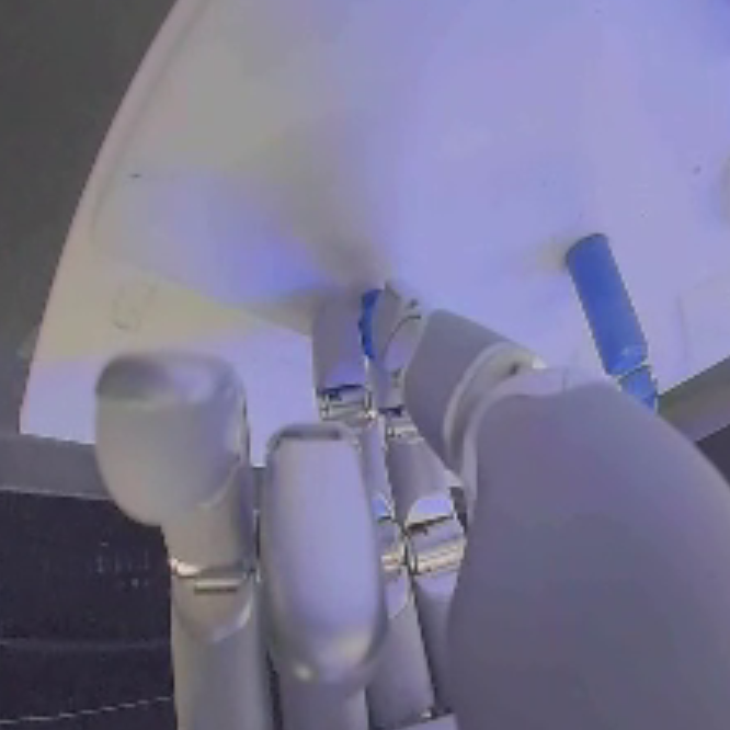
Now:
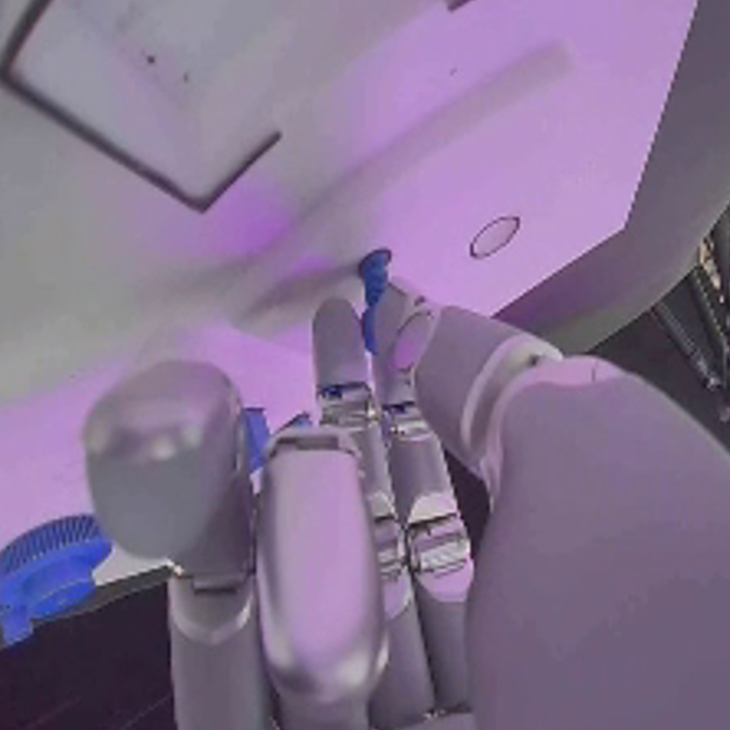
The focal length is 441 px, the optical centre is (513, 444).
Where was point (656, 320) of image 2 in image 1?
out of view
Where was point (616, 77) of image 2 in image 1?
out of view
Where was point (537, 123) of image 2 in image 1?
out of view
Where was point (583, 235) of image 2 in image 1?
out of view
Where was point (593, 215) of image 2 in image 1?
out of view
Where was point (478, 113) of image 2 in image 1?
out of view
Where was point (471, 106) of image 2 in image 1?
out of view
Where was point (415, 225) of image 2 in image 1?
out of view
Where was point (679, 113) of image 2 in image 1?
out of view
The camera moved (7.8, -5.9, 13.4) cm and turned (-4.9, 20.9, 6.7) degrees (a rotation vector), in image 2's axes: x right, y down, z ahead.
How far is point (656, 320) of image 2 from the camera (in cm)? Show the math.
Same point in image 1: out of view, so can't triangulate
Estimated depth ≈ 70.1 cm
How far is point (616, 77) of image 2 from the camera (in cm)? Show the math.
Same point in image 1: out of view, so can't triangulate
Estimated depth ≈ 12.0 cm
